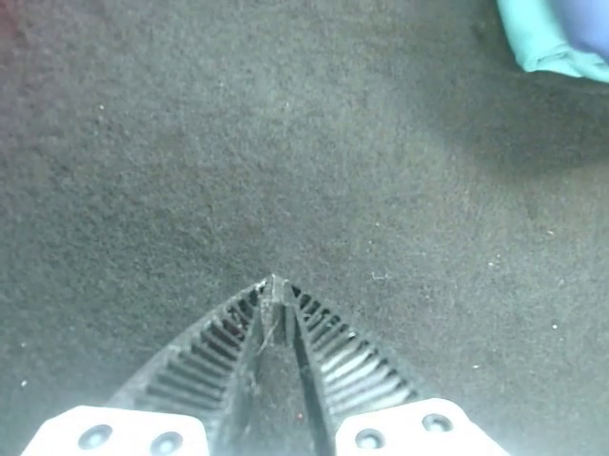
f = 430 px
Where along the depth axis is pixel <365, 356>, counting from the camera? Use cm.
9.3 cm
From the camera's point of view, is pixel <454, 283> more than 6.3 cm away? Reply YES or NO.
YES
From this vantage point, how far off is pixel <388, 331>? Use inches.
5.4 in
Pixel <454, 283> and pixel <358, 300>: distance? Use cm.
3.4 cm
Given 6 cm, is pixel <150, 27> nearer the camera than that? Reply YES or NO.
NO
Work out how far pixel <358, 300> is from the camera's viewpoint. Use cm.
13.8 cm
